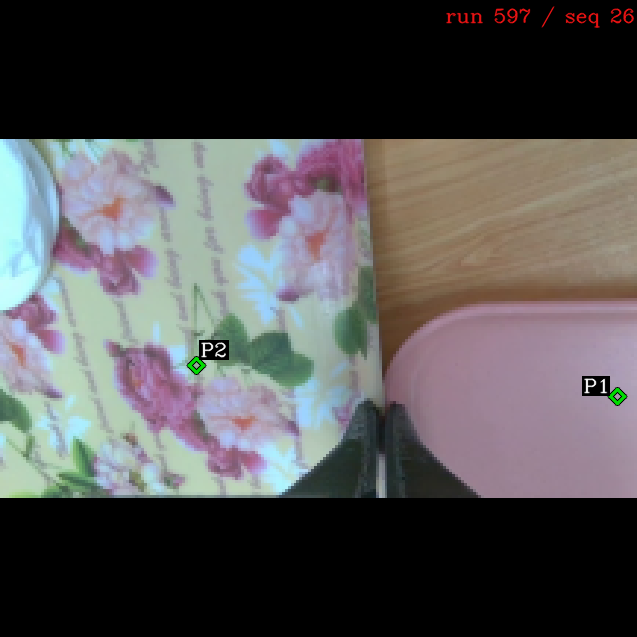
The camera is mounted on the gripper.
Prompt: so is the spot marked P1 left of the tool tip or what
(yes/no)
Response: no

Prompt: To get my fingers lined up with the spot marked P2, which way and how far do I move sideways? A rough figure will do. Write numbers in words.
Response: left by seven centimetres

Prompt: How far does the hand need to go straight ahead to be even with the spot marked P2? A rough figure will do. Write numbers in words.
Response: two centimetres

